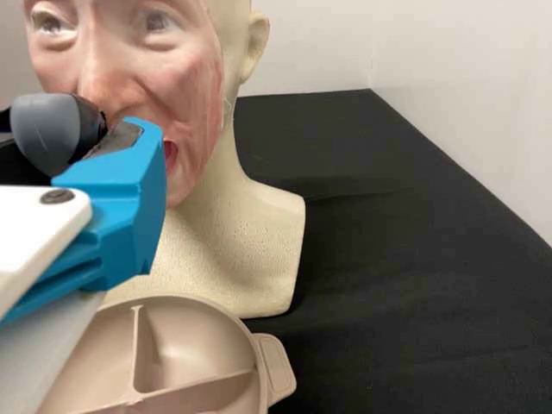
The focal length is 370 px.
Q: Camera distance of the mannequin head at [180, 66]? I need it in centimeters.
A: roughly 20.5 centimetres
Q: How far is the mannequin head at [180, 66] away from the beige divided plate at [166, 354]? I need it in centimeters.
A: roughly 22.2 centimetres
